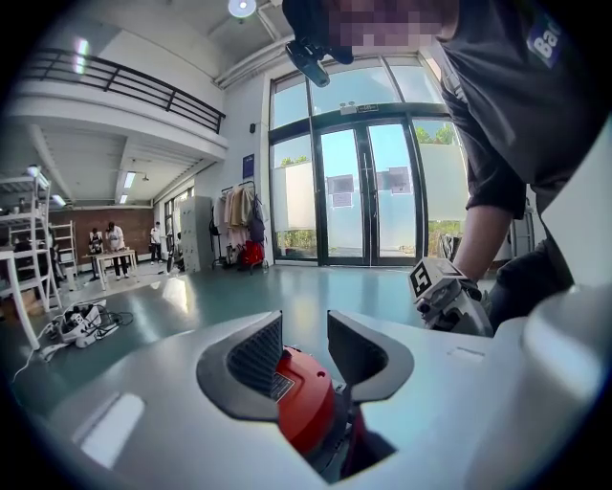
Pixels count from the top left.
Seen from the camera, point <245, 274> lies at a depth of 86.3 in.
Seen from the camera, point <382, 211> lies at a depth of 80.0 in.
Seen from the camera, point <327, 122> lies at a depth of 82.4 in.
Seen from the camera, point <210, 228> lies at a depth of 101.1 in.
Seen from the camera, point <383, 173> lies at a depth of 76.5 in.
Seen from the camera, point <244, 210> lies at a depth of 83.1 in.
